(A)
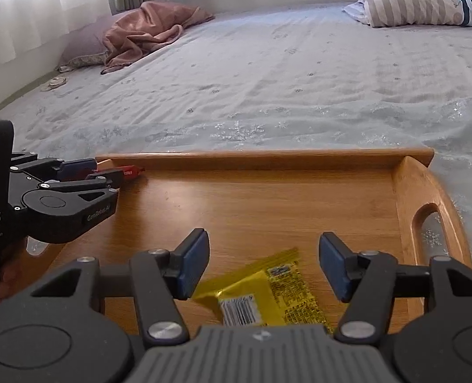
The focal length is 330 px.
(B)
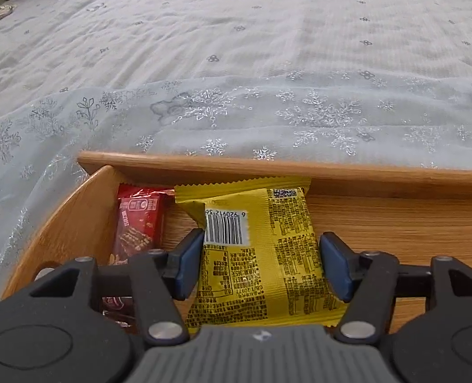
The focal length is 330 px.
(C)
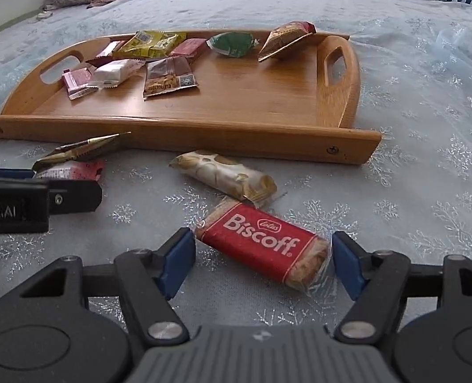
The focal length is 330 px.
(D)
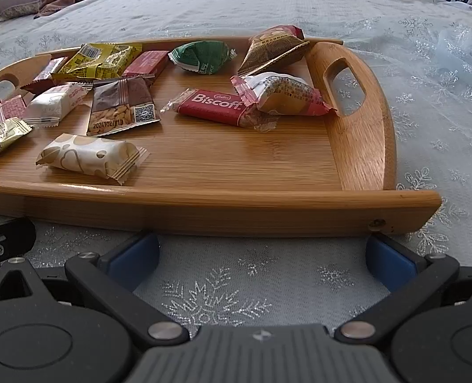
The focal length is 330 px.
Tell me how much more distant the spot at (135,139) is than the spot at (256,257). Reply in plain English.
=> 6.5 cm more distance.
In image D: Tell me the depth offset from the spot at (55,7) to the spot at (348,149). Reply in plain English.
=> Close to -59.9 cm.
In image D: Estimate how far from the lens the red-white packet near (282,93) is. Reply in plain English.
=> 20.5 cm or so.
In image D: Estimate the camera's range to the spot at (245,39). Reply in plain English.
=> Around 31.4 cm.
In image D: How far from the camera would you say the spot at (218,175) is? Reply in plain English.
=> The camera is 18.2 cm from the spot at (218,175).
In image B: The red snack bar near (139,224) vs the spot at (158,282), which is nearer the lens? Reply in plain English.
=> Looks like the spot at (158,282).
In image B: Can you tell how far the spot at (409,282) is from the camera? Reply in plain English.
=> I'd say 8.2 cm.
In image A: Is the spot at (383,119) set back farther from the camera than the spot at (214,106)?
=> nope
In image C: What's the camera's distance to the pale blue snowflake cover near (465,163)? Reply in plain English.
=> The depth is 20.2 cm.
